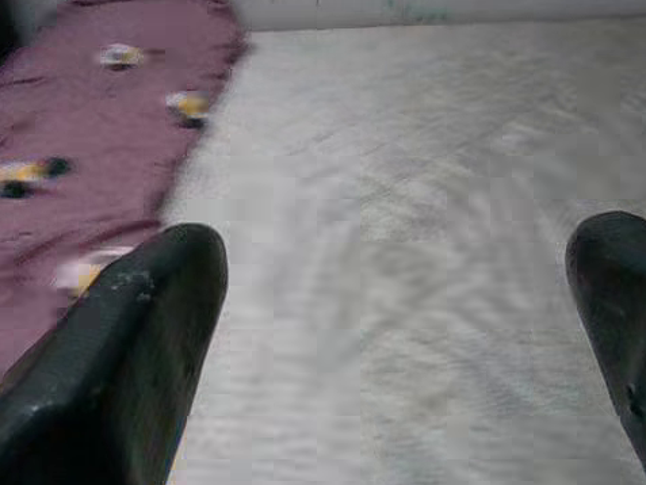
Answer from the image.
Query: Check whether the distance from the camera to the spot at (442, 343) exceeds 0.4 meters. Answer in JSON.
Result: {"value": true}
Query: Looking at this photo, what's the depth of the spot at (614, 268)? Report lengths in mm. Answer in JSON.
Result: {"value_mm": 82}
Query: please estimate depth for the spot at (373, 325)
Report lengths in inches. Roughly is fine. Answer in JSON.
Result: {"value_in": 22}
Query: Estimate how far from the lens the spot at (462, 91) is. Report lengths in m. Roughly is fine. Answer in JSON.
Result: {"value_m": 1.02}
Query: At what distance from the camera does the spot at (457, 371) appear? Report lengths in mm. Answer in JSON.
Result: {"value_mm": 513}
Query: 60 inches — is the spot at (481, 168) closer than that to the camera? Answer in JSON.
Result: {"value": true}
